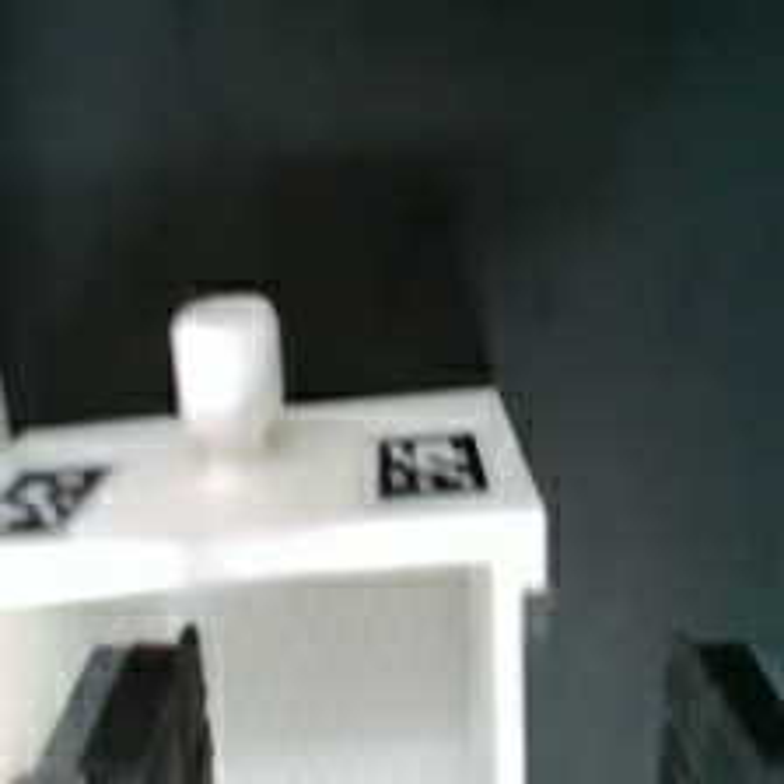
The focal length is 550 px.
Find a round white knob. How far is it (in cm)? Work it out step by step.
Pixel: (229, 362)
Endpoints: (178, 377), (282, 366)
Size in the image = √((282 - 178)² + (377 - 366)²) = 105 px
Physical size ≈ 1.9 cm
Distance from the camera = focal length × physical size / size in the image = 550 × 1.9 / 105 = 10.0 cm
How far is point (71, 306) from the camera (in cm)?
13.0
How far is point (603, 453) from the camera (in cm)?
13.7
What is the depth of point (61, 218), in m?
0.127
